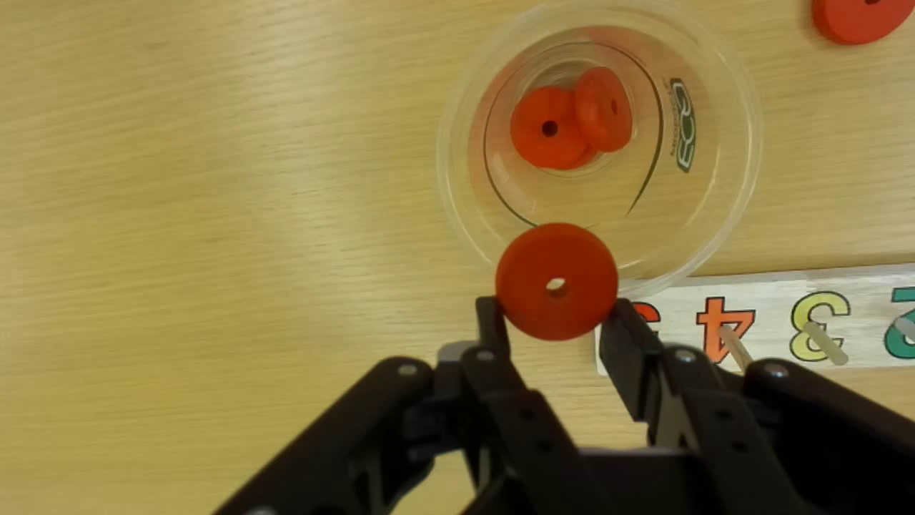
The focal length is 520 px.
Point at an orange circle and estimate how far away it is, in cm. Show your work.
Location: (556, 259)
Edge pixels: (495, 282), (617, 282)
Size in the image = 617 - 495 = 122 px
True size ≈ 3.7 cm
Depth = focal length × true size / size in the image = 520 × 3.7 / 122 = 15.8 cm
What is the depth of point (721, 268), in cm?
27.7
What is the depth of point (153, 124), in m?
0.281
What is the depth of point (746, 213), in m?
0.263
